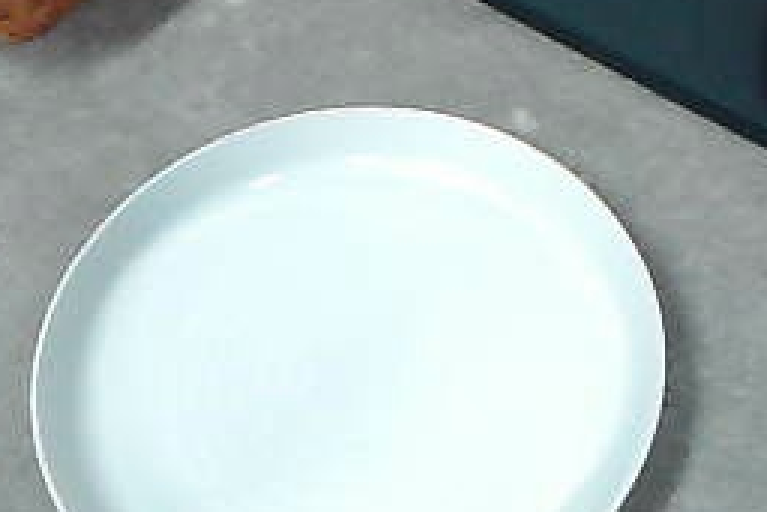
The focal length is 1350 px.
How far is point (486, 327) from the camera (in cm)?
40.4
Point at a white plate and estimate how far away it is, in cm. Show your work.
Location: (352, 366)
Edges: (34, 380), (663, 380)
Apparent span = 663 - 34 = 629 px
Real span: about 18.3 cm
Depth = focal length * real span / apparent span = 1350 * 18.3 / 629 = 39.3 cm
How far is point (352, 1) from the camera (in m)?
0.490
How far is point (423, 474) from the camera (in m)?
0.383
